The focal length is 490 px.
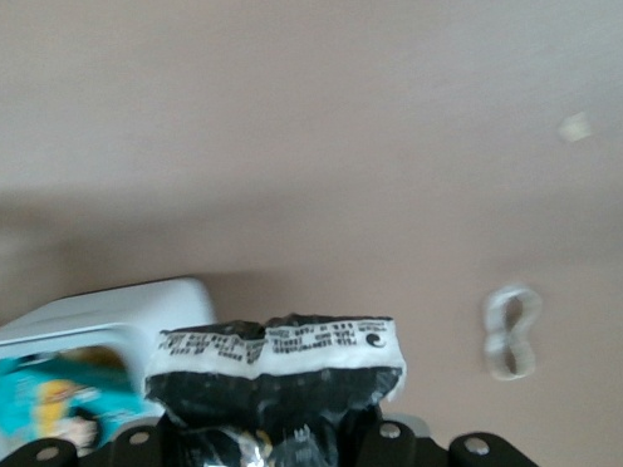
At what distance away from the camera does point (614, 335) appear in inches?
14.54

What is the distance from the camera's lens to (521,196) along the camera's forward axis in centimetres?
35.5

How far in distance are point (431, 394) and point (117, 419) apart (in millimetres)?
237

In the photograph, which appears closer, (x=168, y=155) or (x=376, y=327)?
(x=376, y=327)

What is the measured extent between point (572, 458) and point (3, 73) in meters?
0.553

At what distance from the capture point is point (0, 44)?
0.378 m

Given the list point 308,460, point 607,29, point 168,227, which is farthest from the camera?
point 168,227

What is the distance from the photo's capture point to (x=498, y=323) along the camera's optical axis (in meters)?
0.378

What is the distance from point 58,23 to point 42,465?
36.6 centimetres

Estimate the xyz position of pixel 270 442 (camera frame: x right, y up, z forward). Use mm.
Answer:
(-9, -47, 112)

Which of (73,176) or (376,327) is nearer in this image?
(376,327)

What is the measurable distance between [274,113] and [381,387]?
280 millimetres

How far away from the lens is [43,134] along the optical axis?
38.8 centimetres

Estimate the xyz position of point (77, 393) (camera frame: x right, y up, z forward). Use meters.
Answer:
(-0.146, -0.100, 0.305)

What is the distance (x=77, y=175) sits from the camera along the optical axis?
39.1 cm

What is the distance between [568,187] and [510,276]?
0.254ft

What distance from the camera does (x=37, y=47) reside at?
37.5 cm

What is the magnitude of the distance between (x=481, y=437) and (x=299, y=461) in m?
0.041

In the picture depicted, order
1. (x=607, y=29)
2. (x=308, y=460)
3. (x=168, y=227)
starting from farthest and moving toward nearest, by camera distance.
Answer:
(x=168, y=227)
(x=607, y=29)
(x=308, y=460)

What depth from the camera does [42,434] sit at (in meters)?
0.314

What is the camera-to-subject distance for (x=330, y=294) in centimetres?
38.9

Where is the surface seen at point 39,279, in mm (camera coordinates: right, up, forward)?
(-232, -39, 415)

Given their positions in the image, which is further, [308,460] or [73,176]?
[73,176]
